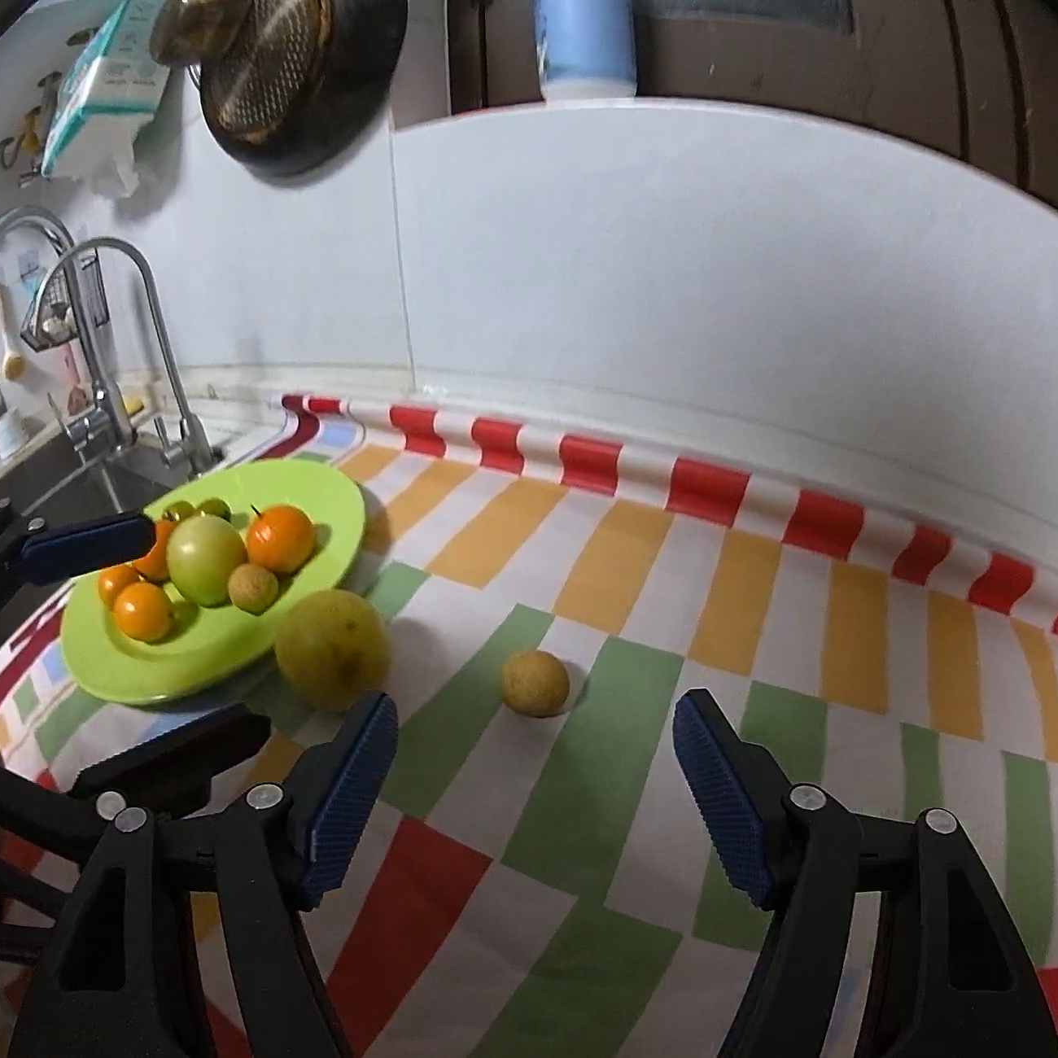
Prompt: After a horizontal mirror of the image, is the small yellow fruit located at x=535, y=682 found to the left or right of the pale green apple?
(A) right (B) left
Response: (B)

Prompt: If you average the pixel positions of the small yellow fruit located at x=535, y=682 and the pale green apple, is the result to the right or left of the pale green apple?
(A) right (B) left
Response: (A)

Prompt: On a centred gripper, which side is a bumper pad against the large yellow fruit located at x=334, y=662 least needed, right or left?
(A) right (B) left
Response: (A)

